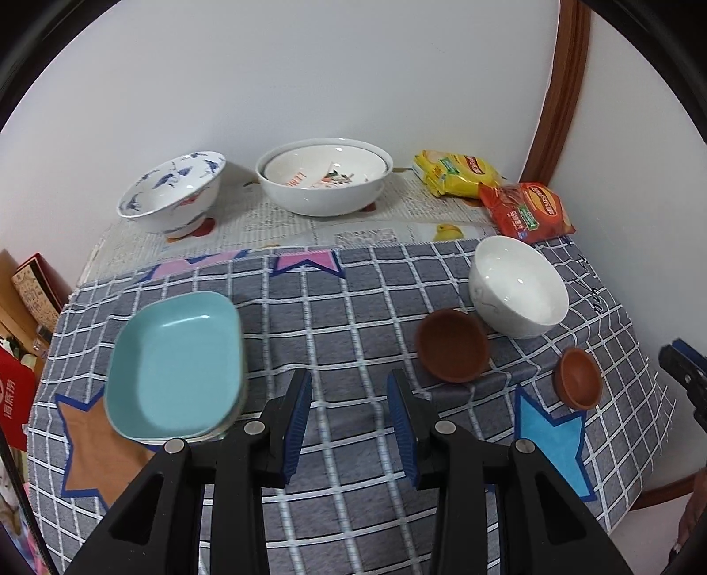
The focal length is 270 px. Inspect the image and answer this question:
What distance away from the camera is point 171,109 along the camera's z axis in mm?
282

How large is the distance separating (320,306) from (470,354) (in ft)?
0.505

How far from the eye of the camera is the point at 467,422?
0.679ft

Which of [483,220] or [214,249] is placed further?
[483,220]

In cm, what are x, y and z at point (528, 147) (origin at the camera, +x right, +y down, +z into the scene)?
(44.4, -39.8, 47.9)

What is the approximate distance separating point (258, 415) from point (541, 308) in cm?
31.3

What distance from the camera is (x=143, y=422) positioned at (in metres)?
0.172

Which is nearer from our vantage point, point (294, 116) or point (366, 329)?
point (366, 329)

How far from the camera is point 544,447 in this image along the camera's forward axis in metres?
0.186

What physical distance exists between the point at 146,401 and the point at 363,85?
0.528m

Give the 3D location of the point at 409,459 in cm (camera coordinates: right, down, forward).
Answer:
(1.8, 4.6, 7.3)

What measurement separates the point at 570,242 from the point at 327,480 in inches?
21.25

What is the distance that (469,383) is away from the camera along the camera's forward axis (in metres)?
0.214

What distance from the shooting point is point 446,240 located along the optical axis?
34.1cm

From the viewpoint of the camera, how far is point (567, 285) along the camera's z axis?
310 millimetres

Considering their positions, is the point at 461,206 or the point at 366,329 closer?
the point at 366,329

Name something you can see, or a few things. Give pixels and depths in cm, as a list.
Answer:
- red snack packet (526, 212): 33.1 cm
- square turquoise plate (175, 367): 21.4 cm
- blue-patterned white footed bowl (172, 195): 36.4 cm
- yellow snack packet (455, 172): 38.6 cm
- plain white round bowl (517, 287): 28.0 cm

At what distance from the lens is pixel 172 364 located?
21.5cm
